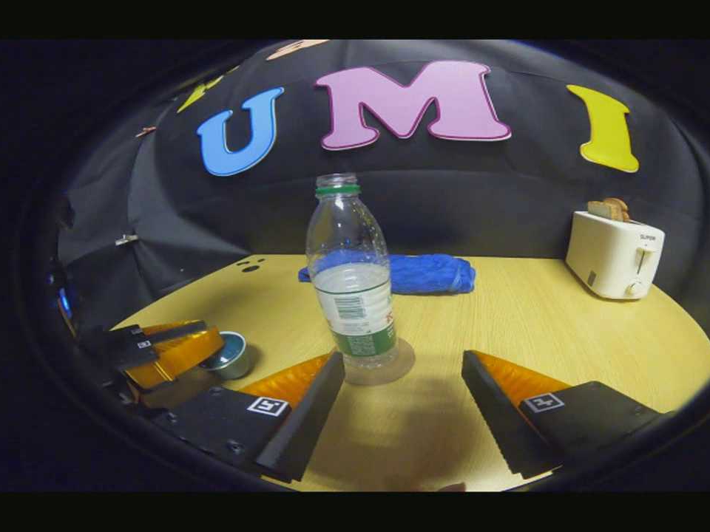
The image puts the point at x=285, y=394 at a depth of 100 millimetres.
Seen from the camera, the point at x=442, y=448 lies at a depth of 123 millimetres.
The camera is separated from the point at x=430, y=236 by 535 millimetres.
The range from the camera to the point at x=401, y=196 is 502 millimetres.
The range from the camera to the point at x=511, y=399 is 73 millimetres.
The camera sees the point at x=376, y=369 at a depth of 224 millimetres.
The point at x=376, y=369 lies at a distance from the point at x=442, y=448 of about 117 millimetres.
